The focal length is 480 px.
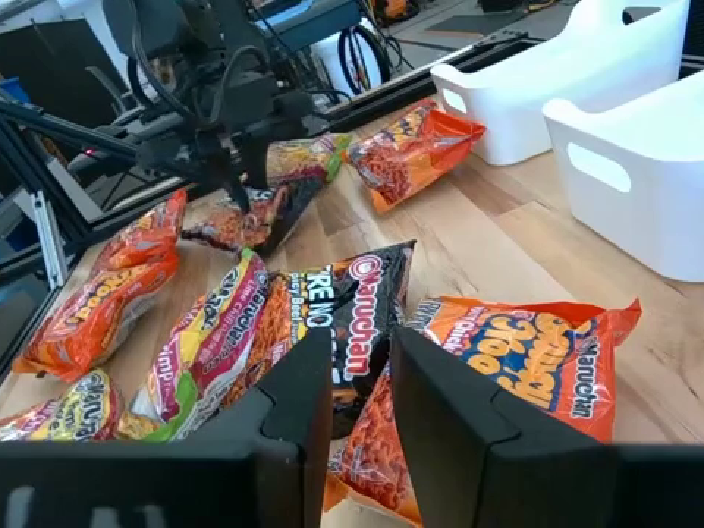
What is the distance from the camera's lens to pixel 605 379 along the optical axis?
207mm

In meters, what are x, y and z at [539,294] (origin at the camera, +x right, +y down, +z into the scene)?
(0.112, 0.018, 0.293)

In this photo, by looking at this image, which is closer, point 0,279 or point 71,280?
point 71,280

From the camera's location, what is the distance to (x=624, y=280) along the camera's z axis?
0.920 ft

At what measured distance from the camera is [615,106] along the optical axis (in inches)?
17.50

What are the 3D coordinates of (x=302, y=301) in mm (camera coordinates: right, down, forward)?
(-34, 25, 321)

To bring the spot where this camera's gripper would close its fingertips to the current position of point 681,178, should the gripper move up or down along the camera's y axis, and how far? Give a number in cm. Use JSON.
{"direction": "up", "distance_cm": 6.1}

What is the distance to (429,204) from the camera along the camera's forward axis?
16.43 inches

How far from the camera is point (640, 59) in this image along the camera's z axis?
433 millimetres

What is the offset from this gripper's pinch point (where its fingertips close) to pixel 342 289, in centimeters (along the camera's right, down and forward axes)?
(-1.0, -0.2, 20.4)

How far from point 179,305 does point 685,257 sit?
40.8 cm

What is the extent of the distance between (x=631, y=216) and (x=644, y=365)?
87 mm

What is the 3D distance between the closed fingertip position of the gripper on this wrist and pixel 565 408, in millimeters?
129

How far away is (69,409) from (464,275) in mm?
311

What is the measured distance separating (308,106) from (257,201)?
11.5 centimetres

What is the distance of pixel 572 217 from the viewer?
34.2 centimetres

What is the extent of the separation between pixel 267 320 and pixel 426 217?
0.16 metres

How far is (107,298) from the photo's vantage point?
44.4 centimetres

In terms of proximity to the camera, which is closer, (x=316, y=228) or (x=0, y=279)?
(x=316, y=228)

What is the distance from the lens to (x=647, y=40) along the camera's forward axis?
1.393 feet

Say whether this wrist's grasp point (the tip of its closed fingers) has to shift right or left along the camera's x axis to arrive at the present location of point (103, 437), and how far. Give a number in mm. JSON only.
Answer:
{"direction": "left", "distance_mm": 173}

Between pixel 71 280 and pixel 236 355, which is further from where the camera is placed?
pixel 71 280

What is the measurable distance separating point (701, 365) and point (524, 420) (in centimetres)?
21.0

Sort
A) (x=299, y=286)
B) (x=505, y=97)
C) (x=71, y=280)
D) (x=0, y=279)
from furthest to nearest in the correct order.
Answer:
(x=0, y=279) > (x=71, y=280) > (x=505, y=97) > (x=299, y=286)

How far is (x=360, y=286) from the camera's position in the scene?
309mm

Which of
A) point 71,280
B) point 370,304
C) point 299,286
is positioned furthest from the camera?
point 71,280

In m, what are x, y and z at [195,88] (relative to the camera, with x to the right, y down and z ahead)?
(-0.141, -0.157, 0.415)
